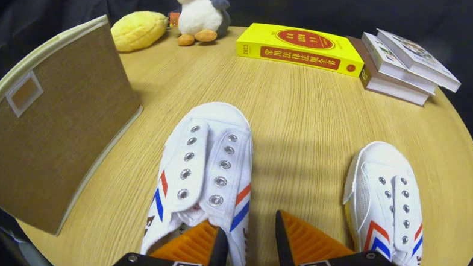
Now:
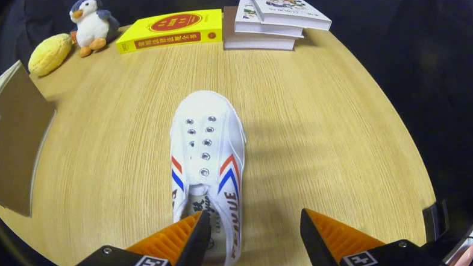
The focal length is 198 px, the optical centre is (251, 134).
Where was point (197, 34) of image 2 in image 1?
[336, 61]
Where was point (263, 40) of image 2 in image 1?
[400, 88]
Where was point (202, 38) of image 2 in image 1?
[340, 68]
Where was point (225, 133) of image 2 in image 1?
[416, 202]
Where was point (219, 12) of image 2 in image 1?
[347, 41]
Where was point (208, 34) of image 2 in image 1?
[348, 65]
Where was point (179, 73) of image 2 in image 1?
[327, 105]
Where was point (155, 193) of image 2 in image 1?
hidden
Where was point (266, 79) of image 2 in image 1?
[411, 136]
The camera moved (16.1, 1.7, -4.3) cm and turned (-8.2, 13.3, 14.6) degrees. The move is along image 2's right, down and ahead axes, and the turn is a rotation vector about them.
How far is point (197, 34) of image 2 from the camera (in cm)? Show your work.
Match in image 1: (336, 61)
Lens distortion: too large to triangulate
Depth by eye ≈ 38.1 cm
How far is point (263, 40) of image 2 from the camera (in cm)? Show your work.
Match in image 1: (400, 88)
Lens distortion: too large to triangulate
Depth by eye ≈ 37.4 cm
